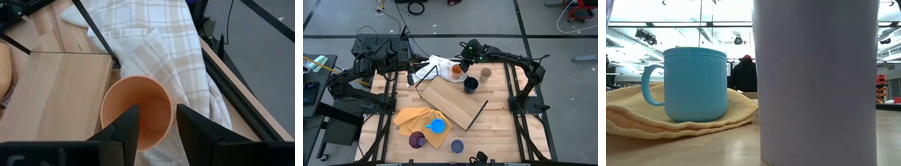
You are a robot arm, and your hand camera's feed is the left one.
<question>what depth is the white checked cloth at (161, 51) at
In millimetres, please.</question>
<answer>About 259 mm from the camera.</answer>
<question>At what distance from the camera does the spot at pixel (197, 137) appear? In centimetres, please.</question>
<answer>Its depth is about 7.6 cm.</answer>
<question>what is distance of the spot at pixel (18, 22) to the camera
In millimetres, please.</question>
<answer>Looks like 435 mm.</answer>
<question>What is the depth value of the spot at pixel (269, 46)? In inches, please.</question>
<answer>43.5 in.</answer>
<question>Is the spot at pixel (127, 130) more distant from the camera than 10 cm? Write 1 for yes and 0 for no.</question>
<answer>0</answer>
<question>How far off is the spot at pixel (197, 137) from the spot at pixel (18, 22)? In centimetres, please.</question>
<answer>Approximately 57.9 cm.</answer>
